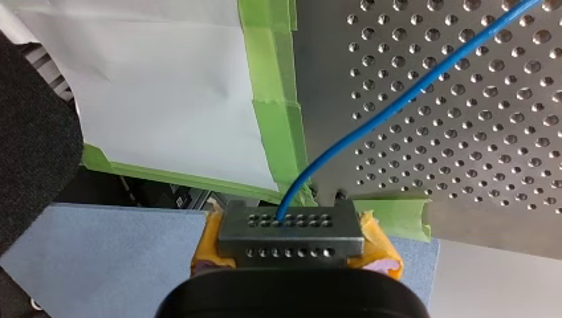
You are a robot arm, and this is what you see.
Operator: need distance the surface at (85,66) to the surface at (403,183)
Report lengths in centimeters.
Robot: That's roughly 34.7 centimeters.
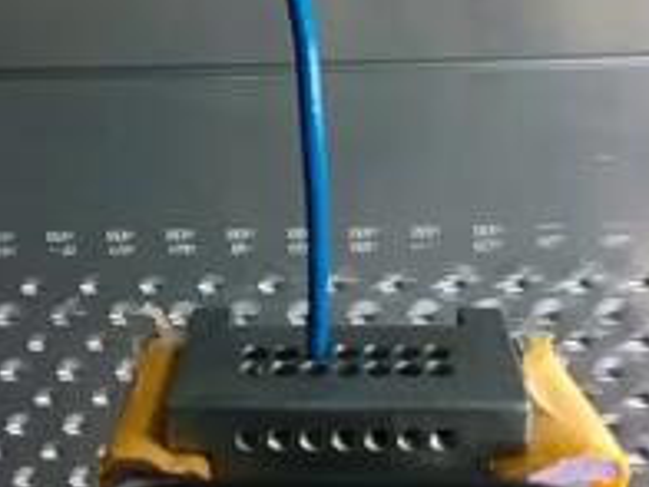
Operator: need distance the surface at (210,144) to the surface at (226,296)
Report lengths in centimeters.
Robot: That's roughly 5.1 centimeters.
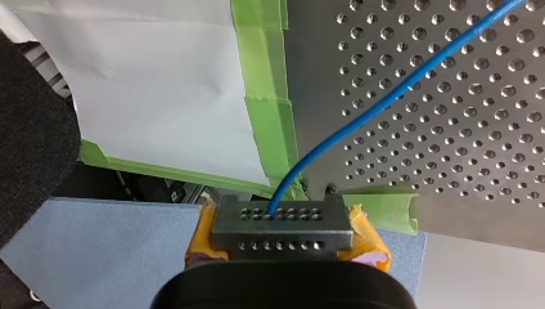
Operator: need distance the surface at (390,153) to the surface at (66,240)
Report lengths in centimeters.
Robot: That's roughly 46.8 centimeters.
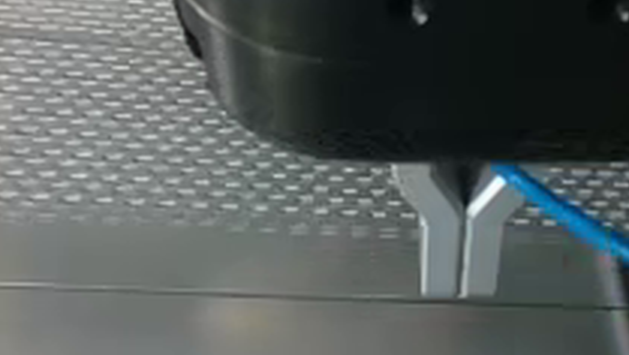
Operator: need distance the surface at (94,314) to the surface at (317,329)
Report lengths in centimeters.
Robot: That's roughly 13.1 centimeters.
